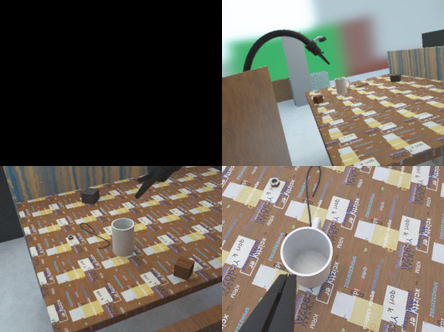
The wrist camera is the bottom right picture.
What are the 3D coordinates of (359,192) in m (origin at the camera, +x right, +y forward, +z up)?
(0.058, 0.436, 0.126)

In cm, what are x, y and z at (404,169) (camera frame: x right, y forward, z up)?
(16.5, 46.2, 18.6)

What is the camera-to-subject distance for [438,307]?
1.193 ft

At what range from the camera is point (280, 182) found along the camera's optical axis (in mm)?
436

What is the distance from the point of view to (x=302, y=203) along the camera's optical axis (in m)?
0.421

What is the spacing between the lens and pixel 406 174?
17.99 inches

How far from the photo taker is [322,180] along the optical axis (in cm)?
44.3

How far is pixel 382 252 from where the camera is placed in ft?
1.286

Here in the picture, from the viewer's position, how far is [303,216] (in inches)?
16.17

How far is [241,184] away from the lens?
1.413ft

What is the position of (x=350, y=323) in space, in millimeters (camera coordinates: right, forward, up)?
(29, 348, -125)

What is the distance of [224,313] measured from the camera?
343mm
